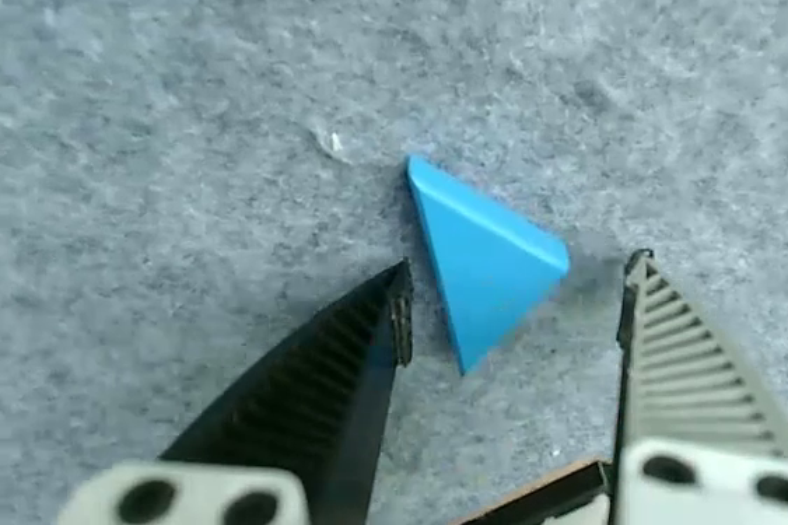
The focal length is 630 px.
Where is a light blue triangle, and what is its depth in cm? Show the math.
Position in the image: (482, 261)
Endpoints: (433, 265), (551, 233)
Apparent size = sqrt((551 - 433)^2 + (265 - 233)^2) = 122 px
Real size: about 2.4 cm
Depth = focal length * real size / apparent size = 630 * 2.4 / 122 = 12.4 cm
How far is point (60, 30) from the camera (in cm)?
9.8
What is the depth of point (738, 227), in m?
0.124
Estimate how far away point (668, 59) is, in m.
0.104
